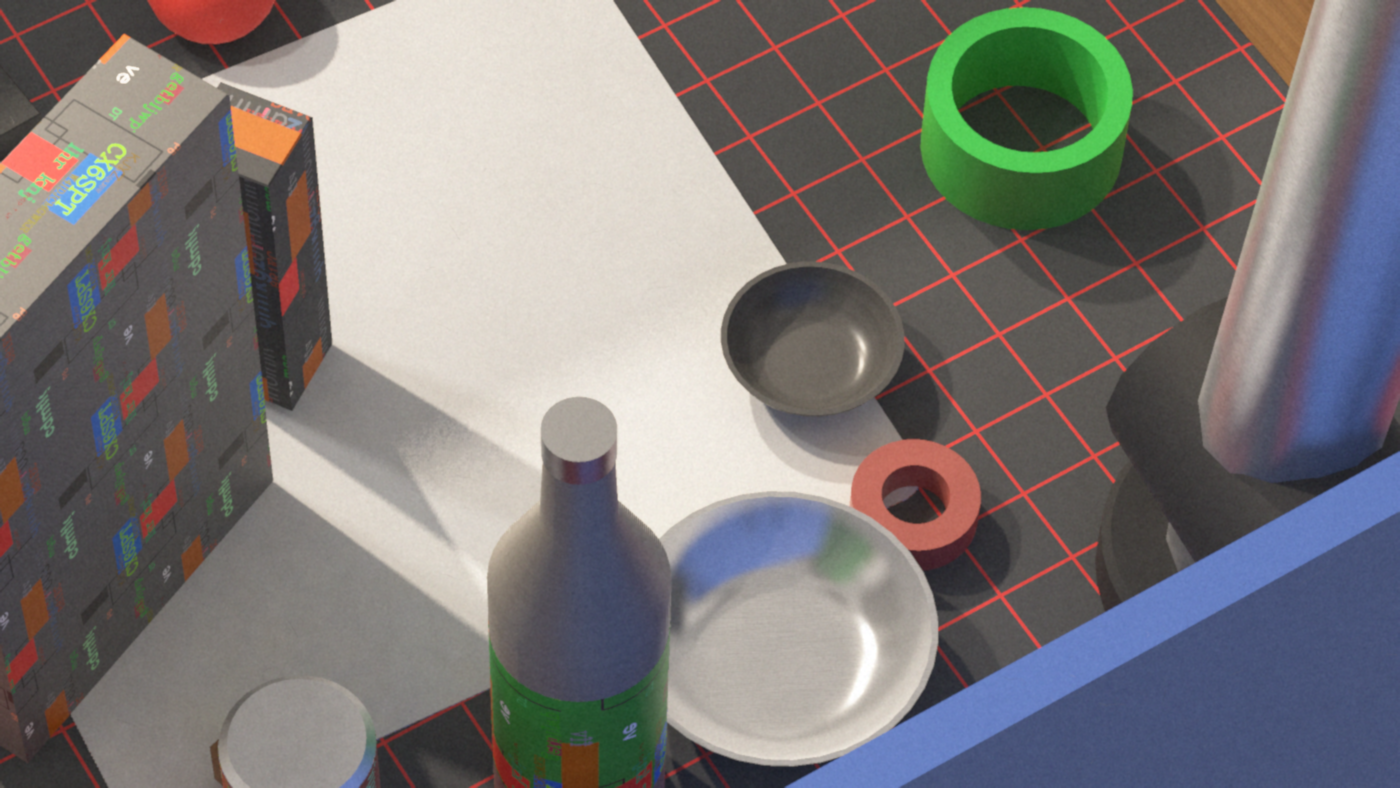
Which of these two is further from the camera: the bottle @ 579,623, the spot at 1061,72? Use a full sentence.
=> Between the bottle @ 579,623 and the spot at 1061,72, the one lying at greater depth is the spot at 1061,72.
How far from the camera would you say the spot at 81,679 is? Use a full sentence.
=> Measured from the camera, the spot at 81,679 is 6.3 ft away.
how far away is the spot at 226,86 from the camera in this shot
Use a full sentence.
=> The distance from the camera to the spot at 226,86 is 6.3 ft.
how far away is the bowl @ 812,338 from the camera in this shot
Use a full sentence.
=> Looking through the camera, the bowl @ 812,338 is about 6.7 ft away.
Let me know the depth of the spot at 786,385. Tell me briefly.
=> The camera depth at the spot at 786,385 is 6.7 ft.
